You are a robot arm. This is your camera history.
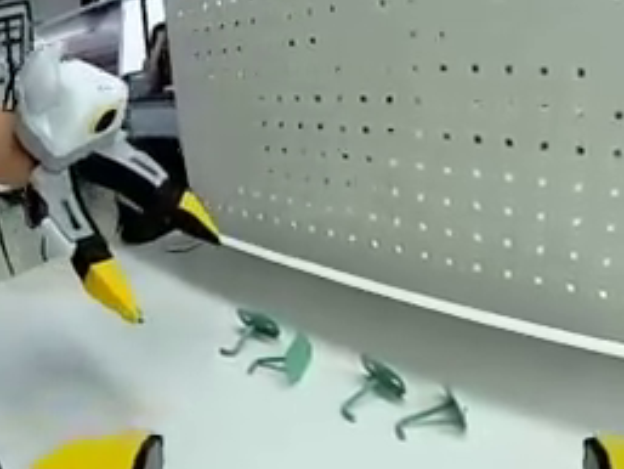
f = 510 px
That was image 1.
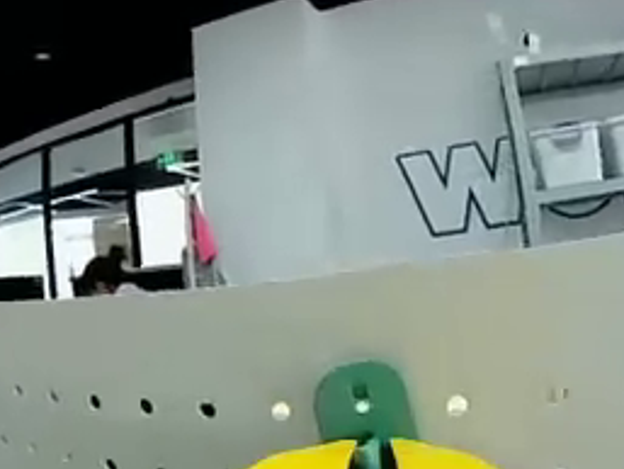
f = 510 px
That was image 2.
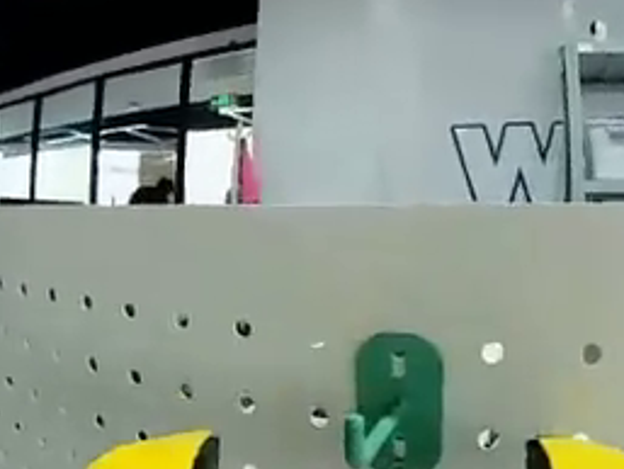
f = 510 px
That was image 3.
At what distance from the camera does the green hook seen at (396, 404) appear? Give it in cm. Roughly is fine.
~14cm
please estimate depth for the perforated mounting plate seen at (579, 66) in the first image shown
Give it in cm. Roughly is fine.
~28cm
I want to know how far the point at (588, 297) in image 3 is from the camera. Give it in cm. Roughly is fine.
~12cm
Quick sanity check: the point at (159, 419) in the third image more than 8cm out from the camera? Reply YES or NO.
YES
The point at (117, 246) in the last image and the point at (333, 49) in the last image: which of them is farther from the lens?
the point at (333, 49) in the last image
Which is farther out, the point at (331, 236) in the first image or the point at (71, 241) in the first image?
the point at (331, 236) in the first image
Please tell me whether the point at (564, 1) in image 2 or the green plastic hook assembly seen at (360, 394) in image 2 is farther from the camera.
the point at (564, 1) in image 2
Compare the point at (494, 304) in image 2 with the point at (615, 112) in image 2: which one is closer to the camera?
the point at (494, 304) in image 2
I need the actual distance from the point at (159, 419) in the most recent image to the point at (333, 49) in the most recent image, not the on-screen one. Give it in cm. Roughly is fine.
~273cm
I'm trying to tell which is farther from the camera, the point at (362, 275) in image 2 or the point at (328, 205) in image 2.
the point at (328, 205) in image 2
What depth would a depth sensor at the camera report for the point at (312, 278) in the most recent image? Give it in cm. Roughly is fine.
~15cm
